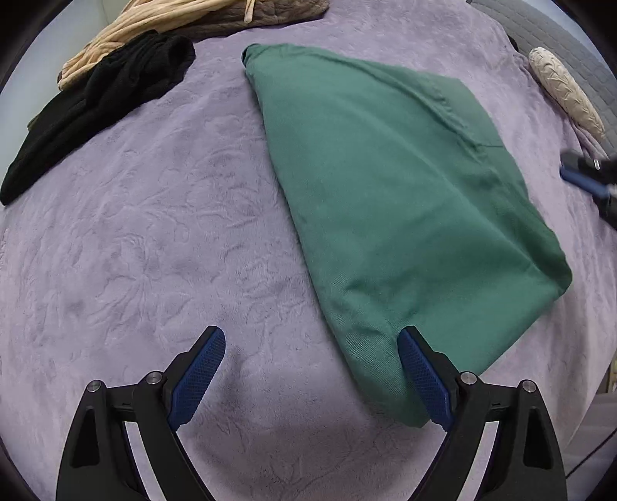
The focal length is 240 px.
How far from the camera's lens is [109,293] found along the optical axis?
0.140 metres

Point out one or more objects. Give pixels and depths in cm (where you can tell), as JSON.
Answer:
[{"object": "purple bed cover", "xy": [154, 231], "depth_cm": 16.0}, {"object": "black garment", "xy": [96, 100]}]

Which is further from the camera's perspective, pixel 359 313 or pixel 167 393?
pixel 359 313

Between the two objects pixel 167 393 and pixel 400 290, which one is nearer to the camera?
pixel 167 393

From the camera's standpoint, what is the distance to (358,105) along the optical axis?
15.4 centimetres

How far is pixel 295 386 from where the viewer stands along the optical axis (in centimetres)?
13.6

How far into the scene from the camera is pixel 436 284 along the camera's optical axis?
13.3 centimetres

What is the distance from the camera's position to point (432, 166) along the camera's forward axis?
144mm

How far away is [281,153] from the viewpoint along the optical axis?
0.512ft

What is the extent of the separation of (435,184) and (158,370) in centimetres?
23.1

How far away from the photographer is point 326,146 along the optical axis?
143mm

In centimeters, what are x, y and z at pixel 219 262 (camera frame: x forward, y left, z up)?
(16.0, 6.3, 0.0)

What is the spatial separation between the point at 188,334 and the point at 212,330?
0.049 metres

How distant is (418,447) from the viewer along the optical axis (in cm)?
12.1

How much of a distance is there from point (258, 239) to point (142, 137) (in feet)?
0.617

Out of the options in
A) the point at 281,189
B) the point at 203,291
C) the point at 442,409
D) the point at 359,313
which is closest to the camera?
the point at 442,409

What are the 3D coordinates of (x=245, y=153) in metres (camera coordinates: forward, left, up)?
(0.190, 0.057, 0.096)

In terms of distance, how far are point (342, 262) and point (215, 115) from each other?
20.4 centimetres
